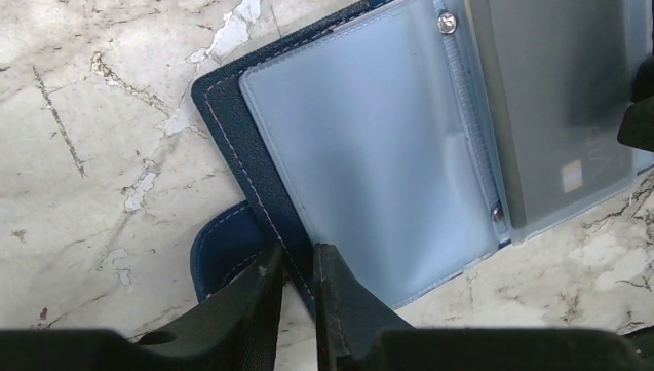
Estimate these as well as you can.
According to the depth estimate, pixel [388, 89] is 13.8 centimeters from the camera.
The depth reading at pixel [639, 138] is 13.7 centimeters.
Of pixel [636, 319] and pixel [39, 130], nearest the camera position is pixel [39, 130].
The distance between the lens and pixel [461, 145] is 15.0 centimeters.
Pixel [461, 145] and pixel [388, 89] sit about 3.3 centimeters from each other.
